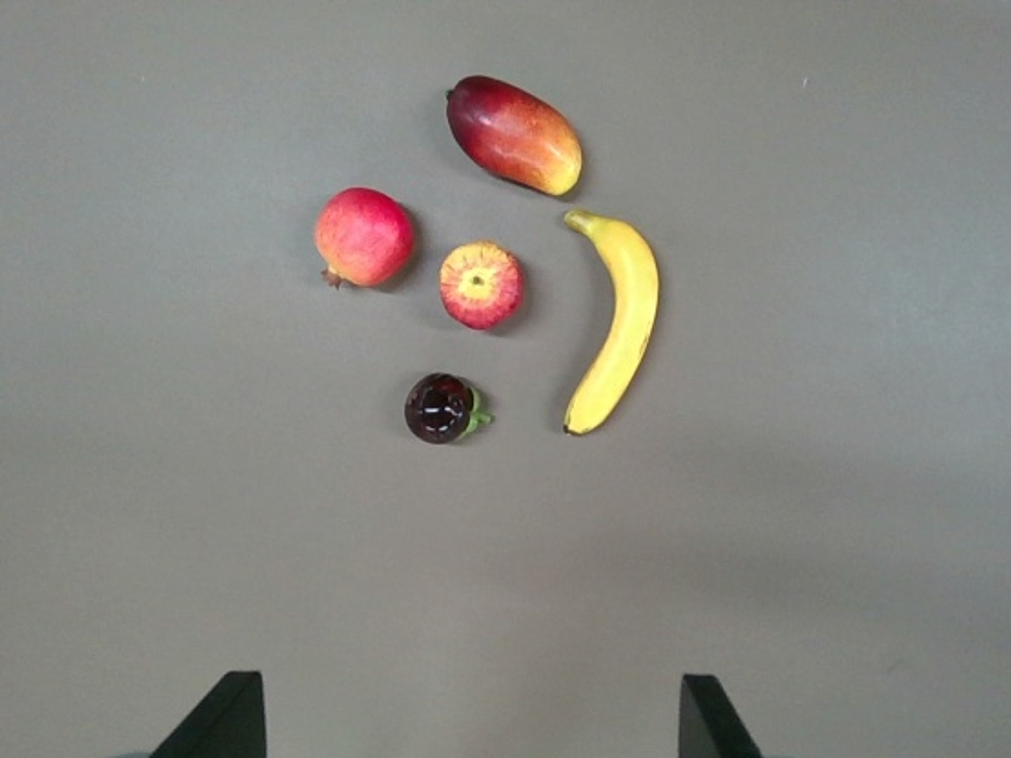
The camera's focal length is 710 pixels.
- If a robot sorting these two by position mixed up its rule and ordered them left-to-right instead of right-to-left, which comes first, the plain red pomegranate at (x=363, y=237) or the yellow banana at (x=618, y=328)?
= the plain red pomegranate
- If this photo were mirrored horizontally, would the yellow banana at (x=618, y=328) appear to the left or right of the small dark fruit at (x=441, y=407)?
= left
